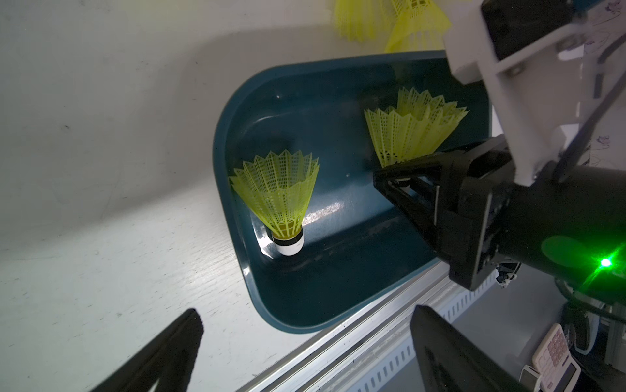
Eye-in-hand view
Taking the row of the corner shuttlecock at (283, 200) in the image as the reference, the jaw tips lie below it.
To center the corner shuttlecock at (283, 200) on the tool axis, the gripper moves 17 millimeters to the left and 19 millimeters up.
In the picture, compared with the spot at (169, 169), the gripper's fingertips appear lower.
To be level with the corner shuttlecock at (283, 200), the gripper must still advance 65 millimeters.
